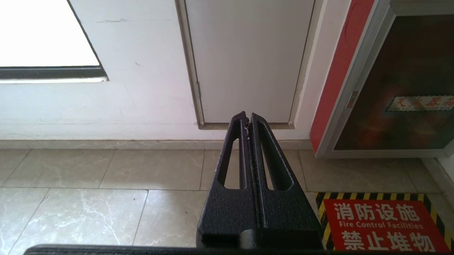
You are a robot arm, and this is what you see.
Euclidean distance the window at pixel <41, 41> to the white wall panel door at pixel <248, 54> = 971 millimeters
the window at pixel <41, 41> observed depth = 1081 millimeters
